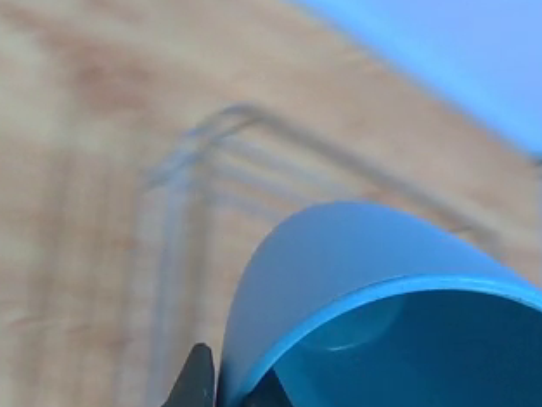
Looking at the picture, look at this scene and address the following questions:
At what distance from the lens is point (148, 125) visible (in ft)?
1.577

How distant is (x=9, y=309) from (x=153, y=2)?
0.822 ft

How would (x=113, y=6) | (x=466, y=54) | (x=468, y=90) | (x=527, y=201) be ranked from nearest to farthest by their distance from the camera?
1. (x=113, y=6)
2. (x=466, y=54)
3. (x=468, y=90)
4. (x=527, y=201)

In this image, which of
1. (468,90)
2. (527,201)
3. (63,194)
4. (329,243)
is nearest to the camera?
(329,243)

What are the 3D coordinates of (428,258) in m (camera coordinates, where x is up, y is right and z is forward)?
(-0.010, 0.027, 0.120)

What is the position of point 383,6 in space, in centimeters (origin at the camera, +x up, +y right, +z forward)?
(19.1, 10.8, 68.5)

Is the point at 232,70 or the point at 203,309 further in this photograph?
the point at 232,70

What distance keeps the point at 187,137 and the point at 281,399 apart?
40.8 centimetres

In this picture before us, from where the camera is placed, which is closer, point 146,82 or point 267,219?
point 146,82

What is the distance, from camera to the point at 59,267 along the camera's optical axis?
0.410 meters

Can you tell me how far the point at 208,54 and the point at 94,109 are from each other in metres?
0.121

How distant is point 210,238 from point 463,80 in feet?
1.445

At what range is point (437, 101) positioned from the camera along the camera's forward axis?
30.27 inches

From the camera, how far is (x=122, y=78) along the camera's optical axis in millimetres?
472

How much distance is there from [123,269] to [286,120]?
214 millimetres

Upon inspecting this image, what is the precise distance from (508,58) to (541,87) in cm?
8.4

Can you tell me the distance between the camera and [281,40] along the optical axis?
0.600 m

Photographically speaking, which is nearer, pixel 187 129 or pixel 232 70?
pixel 187 129

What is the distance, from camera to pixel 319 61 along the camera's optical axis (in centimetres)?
63.3

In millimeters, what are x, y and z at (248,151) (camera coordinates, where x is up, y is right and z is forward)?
(41, -19, 547)

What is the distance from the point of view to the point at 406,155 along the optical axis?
0.705 metres

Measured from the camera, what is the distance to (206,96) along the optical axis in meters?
0.526

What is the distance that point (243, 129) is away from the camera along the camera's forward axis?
0.546 meters
